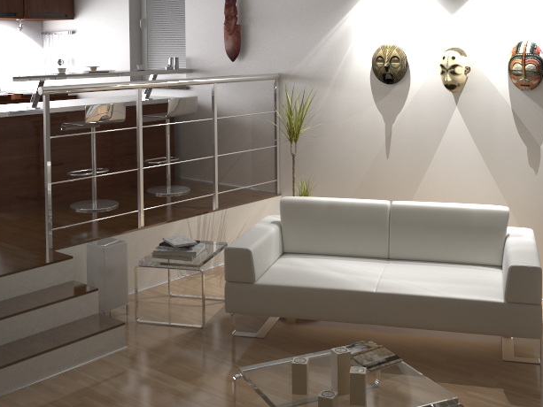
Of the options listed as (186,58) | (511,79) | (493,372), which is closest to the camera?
(493,372)

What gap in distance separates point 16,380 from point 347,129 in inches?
124

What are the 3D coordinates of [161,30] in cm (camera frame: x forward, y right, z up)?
(771, -112, 174)

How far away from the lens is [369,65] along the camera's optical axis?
599cm

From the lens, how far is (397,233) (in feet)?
16.3

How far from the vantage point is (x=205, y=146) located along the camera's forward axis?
7341 mm

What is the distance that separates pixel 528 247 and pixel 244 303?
1.67 metres

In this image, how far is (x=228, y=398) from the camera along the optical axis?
408 cm

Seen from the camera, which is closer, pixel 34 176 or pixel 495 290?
pixel 495 290

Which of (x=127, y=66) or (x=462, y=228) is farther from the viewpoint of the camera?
(x=127, y=66)

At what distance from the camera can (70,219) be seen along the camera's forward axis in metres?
5.94

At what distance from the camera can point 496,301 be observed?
4273 mm

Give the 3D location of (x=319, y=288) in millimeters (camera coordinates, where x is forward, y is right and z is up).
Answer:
(4529, 272, -473)

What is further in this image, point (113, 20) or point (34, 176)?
point (113, 20)

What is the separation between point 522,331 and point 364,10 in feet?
9.21

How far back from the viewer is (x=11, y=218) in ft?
19.8

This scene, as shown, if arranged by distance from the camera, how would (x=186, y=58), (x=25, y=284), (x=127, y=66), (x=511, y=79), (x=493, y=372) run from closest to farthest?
1. (x=493, y=372)
2. (x=25, y=284)
3. (x=511, y=79)
4. (x=186, y=58)
5. (x=127, y=66)

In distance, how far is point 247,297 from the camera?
183 inches

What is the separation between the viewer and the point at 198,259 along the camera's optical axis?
5.03 meters

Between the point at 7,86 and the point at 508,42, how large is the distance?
18.7ft

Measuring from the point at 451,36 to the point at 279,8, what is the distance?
1656 mm

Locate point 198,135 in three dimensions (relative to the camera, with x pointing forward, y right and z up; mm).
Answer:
(7381, -690, 643)

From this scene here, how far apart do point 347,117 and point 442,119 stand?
0.85m
